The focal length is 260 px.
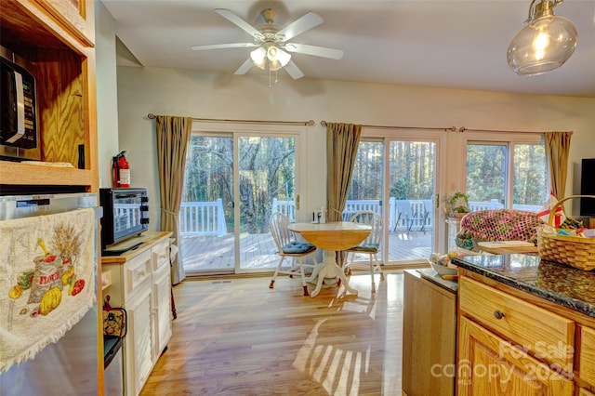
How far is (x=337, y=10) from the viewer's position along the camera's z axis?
6.88ft

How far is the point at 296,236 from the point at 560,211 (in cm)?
278

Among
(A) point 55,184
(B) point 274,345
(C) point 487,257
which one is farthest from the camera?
(B) point 274,345

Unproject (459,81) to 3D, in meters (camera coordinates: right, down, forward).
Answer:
(2.21, -1.59, 3.57)

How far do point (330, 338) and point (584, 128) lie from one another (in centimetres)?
532

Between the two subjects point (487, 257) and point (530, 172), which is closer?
point (487, 257)

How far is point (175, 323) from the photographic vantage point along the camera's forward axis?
238 centimetres

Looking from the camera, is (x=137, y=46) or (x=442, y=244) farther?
(x=442, y=244)

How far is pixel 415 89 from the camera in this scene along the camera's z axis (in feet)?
12.4

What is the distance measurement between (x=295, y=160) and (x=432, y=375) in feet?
9.20

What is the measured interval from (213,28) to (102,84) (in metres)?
1.06

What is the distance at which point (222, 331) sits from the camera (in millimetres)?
2236

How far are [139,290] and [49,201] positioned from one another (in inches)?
42.0

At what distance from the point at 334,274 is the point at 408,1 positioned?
2.68m

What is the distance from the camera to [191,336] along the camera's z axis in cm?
216

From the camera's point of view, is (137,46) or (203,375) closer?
(203,375)

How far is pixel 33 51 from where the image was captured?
897mm

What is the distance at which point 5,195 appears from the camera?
61 cm

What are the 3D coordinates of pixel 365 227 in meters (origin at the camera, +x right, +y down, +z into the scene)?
(0.79, 0.34, 3.02)

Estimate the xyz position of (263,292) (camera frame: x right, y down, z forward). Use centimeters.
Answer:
(-39, 109, 301)

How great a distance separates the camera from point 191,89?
3.30m

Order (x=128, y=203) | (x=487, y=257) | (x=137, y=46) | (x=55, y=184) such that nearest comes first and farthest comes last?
(x=55, y=184), (x=487, y=257), (x=128, y=203), (x=137, y=46)

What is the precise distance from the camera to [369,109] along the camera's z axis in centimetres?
369
